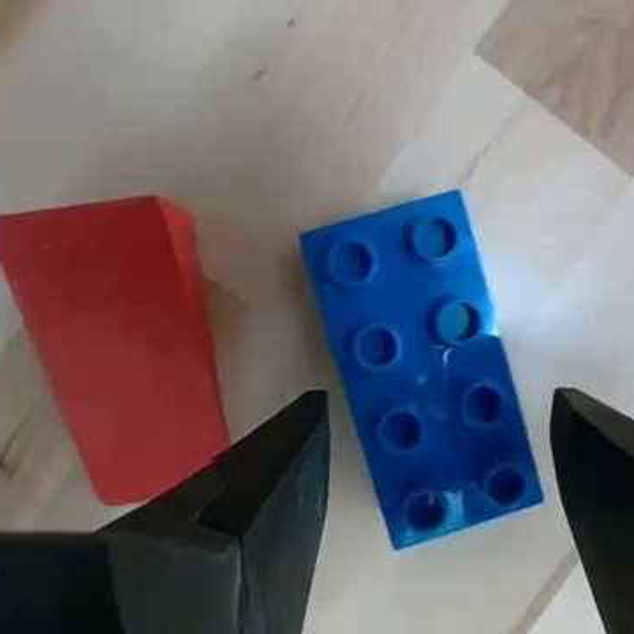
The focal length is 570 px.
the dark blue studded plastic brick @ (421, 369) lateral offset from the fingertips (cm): 0.3 to the left
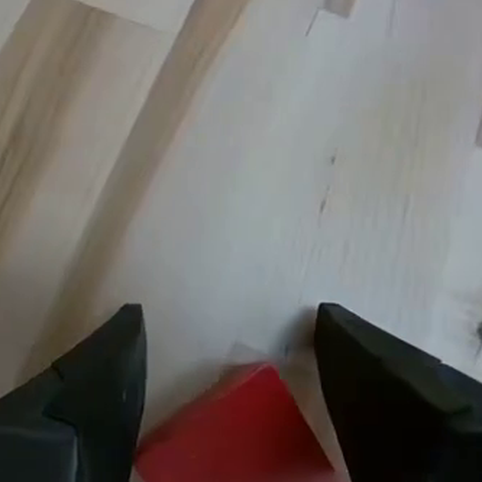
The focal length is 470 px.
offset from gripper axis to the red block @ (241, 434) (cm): 0.1 to the right and 1.1 down
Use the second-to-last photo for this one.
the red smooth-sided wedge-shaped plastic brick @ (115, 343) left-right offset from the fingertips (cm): 5.9 to the left
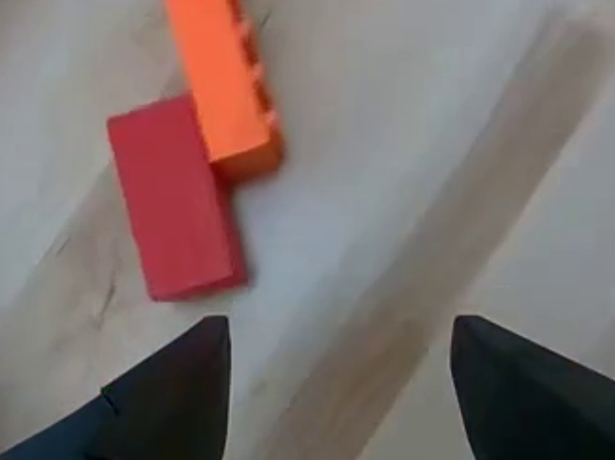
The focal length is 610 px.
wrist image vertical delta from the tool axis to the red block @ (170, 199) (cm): 0.3 up
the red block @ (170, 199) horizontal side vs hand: left
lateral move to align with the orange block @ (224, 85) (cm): 2.9 to the left
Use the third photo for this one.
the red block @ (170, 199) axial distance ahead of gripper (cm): 8.4
